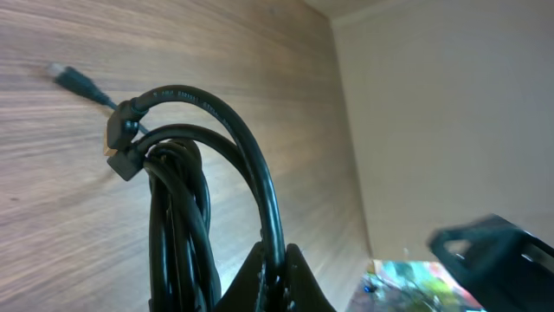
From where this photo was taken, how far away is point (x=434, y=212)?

approx. 0.808 metres

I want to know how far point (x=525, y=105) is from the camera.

approx. 0.671 metres

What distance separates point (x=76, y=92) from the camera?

approx. 0.257 metres

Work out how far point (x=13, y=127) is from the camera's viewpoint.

approx. 0.218 metres

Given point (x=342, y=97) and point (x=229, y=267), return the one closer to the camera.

point (x=229, y=267)

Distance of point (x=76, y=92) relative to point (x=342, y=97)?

approx. 0.727 metres

